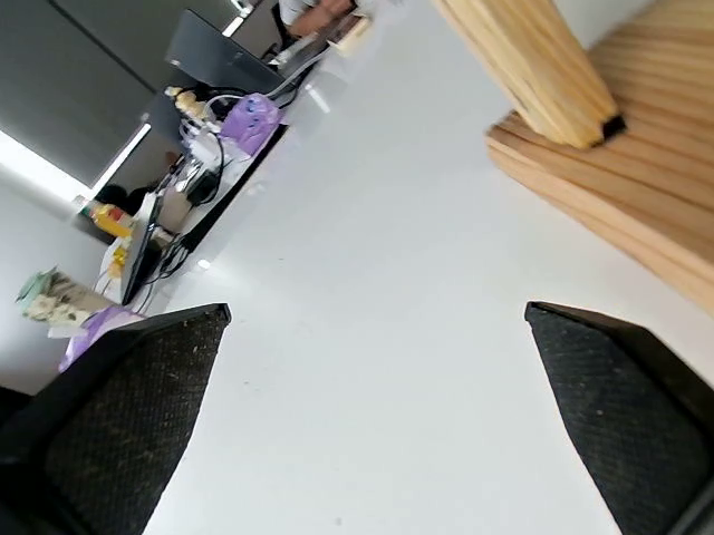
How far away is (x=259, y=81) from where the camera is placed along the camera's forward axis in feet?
2.505

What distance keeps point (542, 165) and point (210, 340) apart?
0.496 ft

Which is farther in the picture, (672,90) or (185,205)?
(185,205)

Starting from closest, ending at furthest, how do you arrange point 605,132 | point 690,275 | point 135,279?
point 690,275 → point 605,132 → point 135,279

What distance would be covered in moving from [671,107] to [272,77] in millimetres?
804

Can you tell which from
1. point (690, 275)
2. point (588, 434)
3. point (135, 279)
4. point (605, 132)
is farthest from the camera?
point (135, 279)

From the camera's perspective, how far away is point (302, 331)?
0.242m

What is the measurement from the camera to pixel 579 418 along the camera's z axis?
0.074 metres

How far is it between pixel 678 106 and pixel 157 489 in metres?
0.199

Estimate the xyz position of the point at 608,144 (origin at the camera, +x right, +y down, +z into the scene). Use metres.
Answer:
(0.096, -0.058, 0.135)

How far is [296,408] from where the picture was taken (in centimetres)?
20.3

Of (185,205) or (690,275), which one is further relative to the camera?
(185,205)

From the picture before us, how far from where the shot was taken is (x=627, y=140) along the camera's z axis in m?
0.130

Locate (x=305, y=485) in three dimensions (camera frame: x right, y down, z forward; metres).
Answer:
(-0.031, 0.098, 0.169)

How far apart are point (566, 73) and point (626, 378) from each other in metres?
0.128

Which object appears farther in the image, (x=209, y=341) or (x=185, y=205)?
(x=185, y=205)

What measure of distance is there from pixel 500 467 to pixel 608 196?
0.343ft

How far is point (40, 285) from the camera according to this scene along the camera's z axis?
21.00 inches

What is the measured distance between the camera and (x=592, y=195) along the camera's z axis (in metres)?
0.128

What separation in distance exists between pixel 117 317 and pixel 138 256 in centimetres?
28.0

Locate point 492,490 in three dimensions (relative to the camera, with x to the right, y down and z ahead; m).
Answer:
(0.043, 0.069, 0.115)

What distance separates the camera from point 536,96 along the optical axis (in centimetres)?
14.1

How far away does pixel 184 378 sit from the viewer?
77 millimetres
